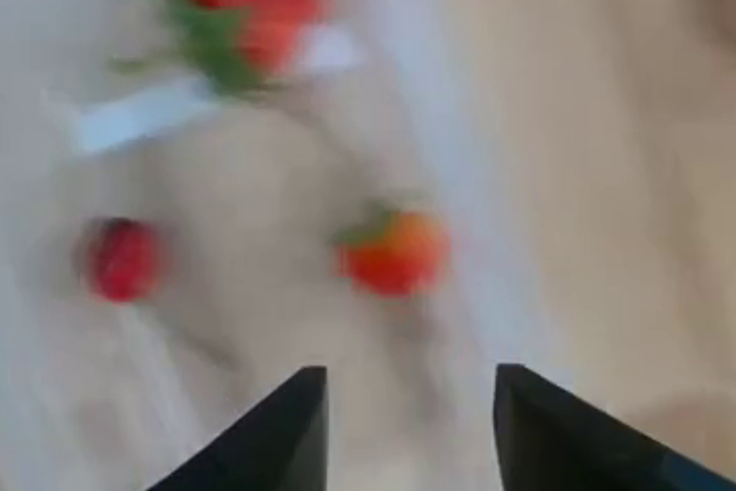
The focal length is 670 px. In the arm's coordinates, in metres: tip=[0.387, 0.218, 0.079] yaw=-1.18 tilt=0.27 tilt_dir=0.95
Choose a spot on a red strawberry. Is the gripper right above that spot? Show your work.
Red strawberry: pixel (126, 245)
Going straight down, the gripper lands at: (438, 305)
Offset right in the picture ≈ -0.086 m
Offset up in the picture ≈ 0.018 m
Picture right, in the arm's axes = (cos(yaw), sin(yaw)) = (cos(-1.18), sin(-1.18)) = (0.381, -0.925)
Picture up, in the arm's axes = (-sin(yaw), cos(yaw)) = (0.925, 0.381)
Move = offset right × picture right + offset up × picture up = -0.086 × (0.381, -0.925) + 0.018 × (0.925, 0.381) = (-0.016, 0.086) m
Target = tip + move = (0.387, 0.218) + (-0.016, 0.086) = (0.371, 0.304) m
Distance to move = √((-0.016)² + 0.086²) = 0.087 m
Lined up (within 0.02 m)? 0.087 ≥ 0.02, so no
